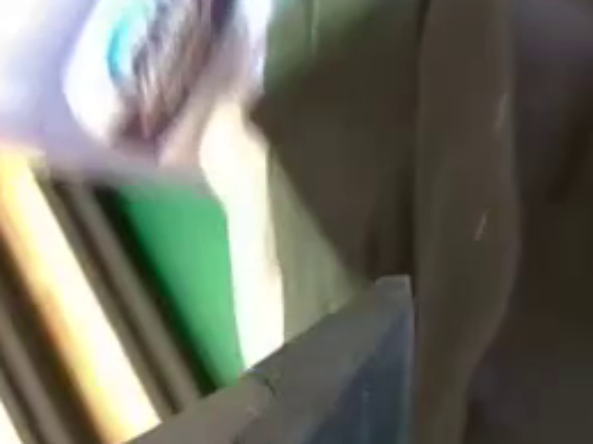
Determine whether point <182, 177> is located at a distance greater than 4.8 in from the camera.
Yes
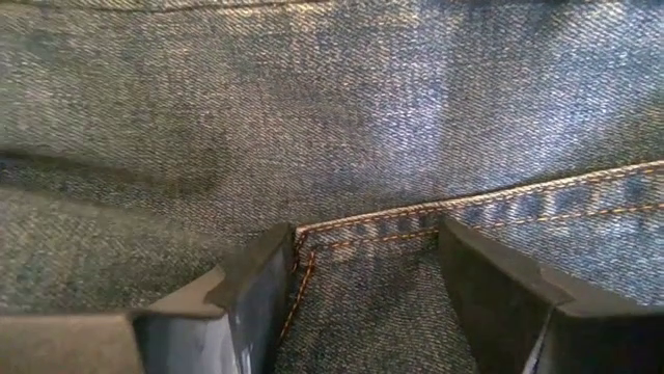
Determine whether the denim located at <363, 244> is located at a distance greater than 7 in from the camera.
No
